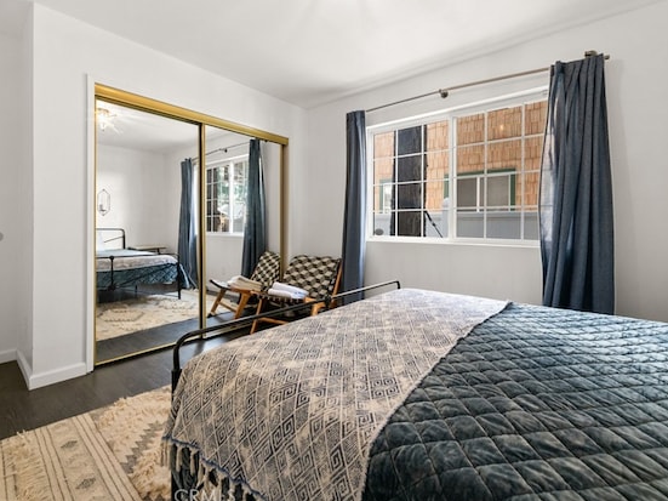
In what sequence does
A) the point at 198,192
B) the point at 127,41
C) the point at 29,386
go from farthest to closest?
the point at 198,192, the point at 127,41, the point at 29,386

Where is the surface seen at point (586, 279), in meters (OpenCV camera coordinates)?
(1.75, 0.20, 2.31)

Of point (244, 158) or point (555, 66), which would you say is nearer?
point (555, 66)

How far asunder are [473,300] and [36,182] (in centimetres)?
295

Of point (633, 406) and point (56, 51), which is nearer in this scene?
point (633, 406)

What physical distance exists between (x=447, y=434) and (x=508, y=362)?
51cm

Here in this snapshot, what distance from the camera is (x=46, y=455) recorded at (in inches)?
65.7

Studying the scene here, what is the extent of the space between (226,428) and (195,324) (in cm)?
261

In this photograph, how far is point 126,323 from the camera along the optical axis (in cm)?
302

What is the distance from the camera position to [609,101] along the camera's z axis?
7.57 ft

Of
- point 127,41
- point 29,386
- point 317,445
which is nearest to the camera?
point 317,445

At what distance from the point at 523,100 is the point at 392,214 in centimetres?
155

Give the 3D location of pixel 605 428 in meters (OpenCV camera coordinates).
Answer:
(0.63, 0.41, 0.77)

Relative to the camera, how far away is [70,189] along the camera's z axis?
2.52 metres

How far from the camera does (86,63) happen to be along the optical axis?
257 centimetres

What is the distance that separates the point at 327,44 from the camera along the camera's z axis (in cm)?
278

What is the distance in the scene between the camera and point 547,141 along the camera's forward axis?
8.12ft

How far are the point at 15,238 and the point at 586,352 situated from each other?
392 cm

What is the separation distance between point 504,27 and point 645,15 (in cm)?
85

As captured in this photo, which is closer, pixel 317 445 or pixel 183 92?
pixel 317 445

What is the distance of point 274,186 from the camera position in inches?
161

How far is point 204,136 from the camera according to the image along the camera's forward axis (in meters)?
3.33

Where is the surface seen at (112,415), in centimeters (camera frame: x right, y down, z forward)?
(-125, 93, 200)
